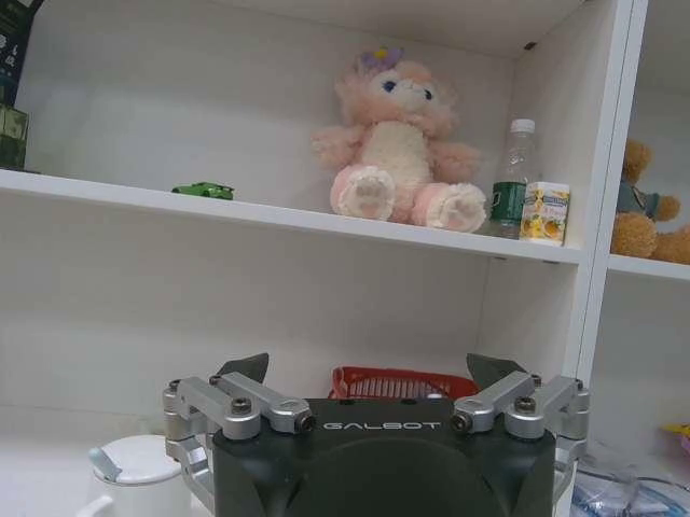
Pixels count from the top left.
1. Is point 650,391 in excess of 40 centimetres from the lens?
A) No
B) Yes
B
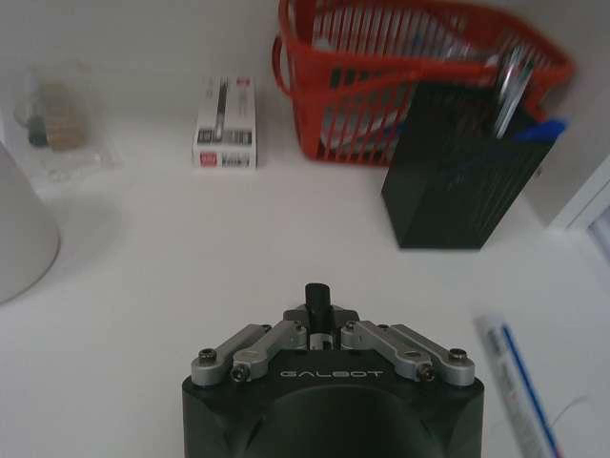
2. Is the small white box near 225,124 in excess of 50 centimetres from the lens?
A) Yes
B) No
B
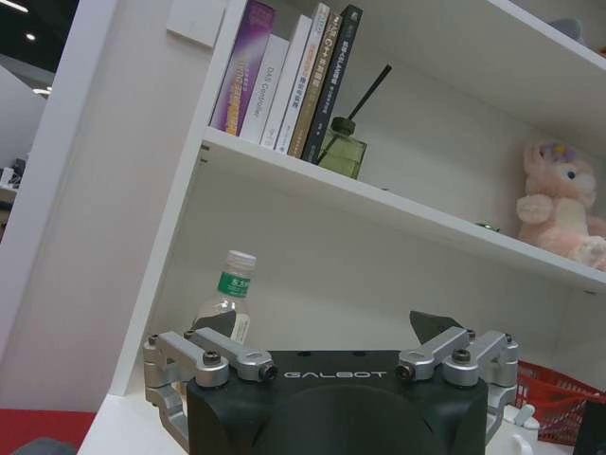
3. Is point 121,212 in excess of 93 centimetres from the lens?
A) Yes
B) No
B
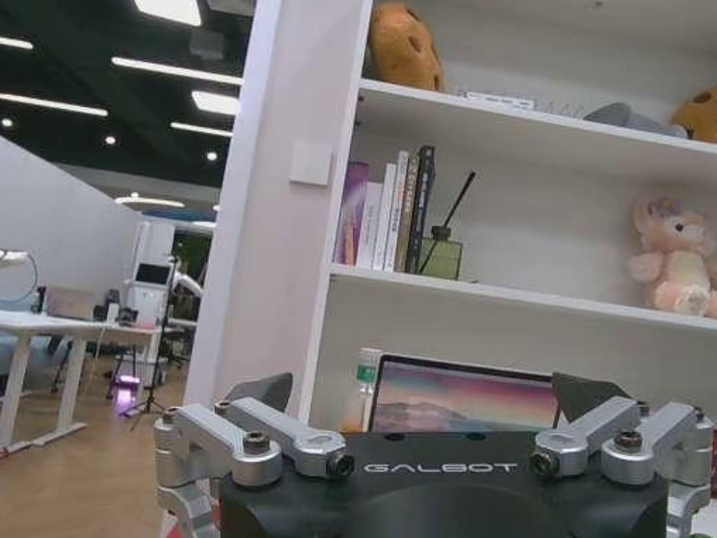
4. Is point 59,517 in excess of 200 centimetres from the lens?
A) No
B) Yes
B
